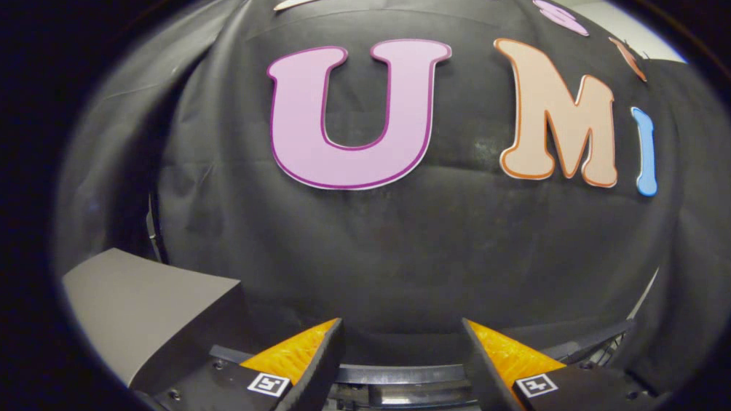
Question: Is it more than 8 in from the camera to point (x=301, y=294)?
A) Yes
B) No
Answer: A)

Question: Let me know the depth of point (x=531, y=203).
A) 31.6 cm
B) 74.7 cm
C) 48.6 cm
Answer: A)

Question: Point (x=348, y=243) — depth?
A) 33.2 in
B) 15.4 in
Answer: B)

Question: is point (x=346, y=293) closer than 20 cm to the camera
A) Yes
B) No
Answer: B)

